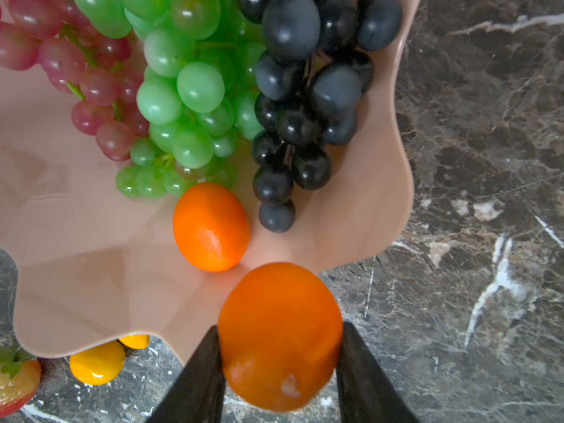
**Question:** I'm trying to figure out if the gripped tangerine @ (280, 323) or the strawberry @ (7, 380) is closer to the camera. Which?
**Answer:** It's the gripped tangerine.

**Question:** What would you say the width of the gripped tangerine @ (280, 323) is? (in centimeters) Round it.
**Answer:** It measures about 4 centimeters.

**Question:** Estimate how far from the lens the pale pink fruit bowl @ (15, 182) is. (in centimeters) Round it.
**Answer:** Somewhere near 15 centimeters.

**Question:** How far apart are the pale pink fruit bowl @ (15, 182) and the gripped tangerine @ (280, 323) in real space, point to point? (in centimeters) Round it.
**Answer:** Looks like 18 centimeters.

